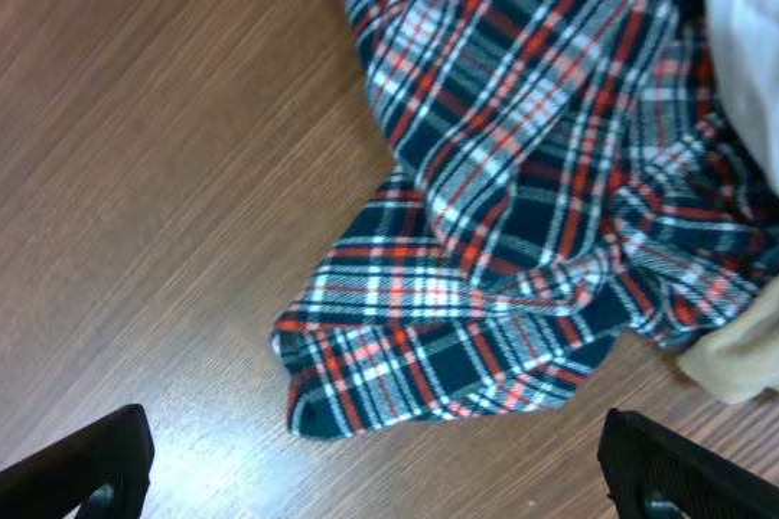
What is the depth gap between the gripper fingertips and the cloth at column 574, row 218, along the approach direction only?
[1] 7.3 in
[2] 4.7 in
2
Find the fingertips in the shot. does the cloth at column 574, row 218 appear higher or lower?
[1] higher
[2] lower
1
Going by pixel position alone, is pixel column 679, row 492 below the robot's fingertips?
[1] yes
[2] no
1
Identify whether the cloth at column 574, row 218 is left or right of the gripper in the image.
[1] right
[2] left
1
